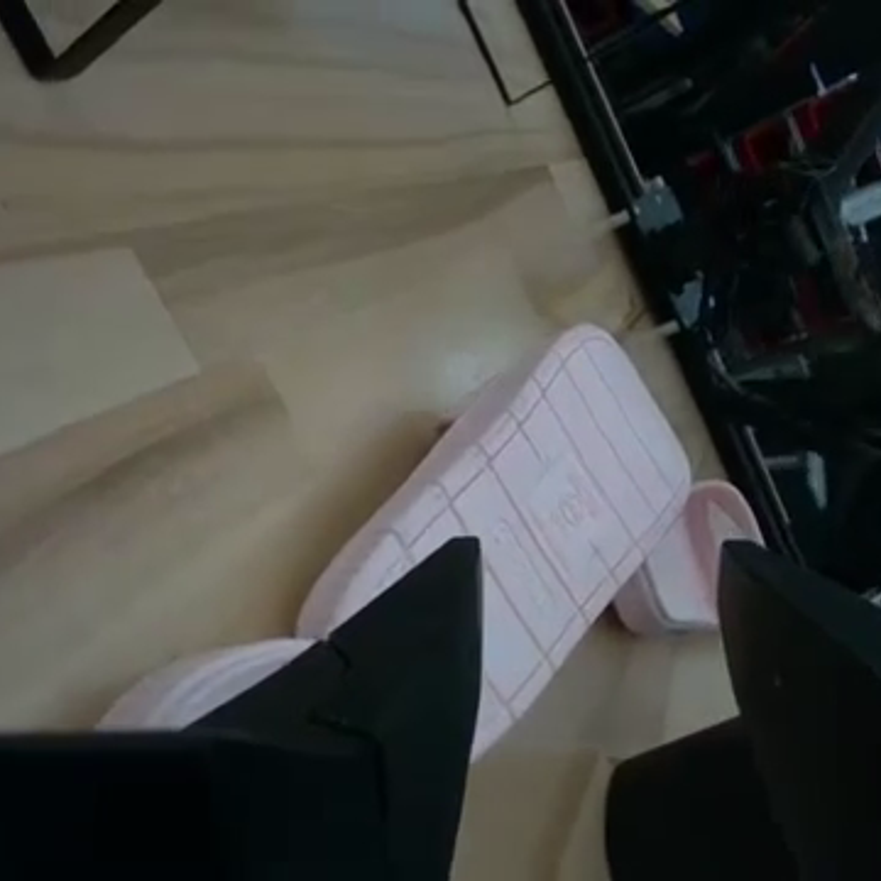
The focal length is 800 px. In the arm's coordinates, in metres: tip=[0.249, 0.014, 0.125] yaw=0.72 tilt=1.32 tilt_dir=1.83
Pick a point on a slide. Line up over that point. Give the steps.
Slide: at (524, 515)
Spot straight below the gripper: (9, 758)
Offset right in the picture ≈ 0.108 m
Offset up in the picture ≈ 0.106 m
Picture right, in the arm's axes = (cos(yaw), sin(yaw)) = (cos(0.72), sin(0.72)) = (0.752, 0.659)
Picture up, in the arm's axes = (-sin(yaw), cos(yaw)) = (-0.659, 0.752)
Move = offset right * picture right + offset up * picture up = 0.108 * (0.752, 0.659) + 0.106 * (-0.659, 0.752) = (0.011, 0.151) m
Goal = tip + move = (0.249, 0.014) + (0.011, 0.151) = (0.260, 0.165) m
Distance to move = sqrt(0.011^2 + 0.151^2) = 0.151 m
Lined up already (within 0.02 m)? 0.151 >= 0.02, so no
